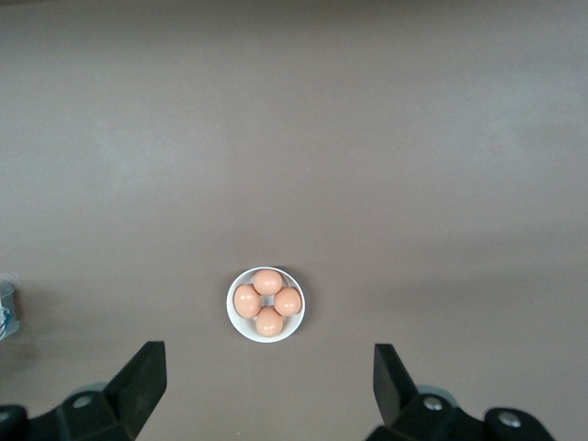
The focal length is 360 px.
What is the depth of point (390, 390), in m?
0.12
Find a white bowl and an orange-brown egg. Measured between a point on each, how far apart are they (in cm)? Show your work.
White bowl: pixel (243, 325), depth ≈ 55.0 cm
Orange-brown egg: pixel (266, 279), depth ≈ 52.6 cm
Gap in the image plane ≈ 8.4 cm
Depth gap = 55.0 - 52.6 = 2.4 cm
Total distance = √(gap in the image plane² + depth gap²) = √(8.4² + 2.4²) = 8.7 cm
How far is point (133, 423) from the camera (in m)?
0.12
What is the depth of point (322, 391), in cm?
59.9
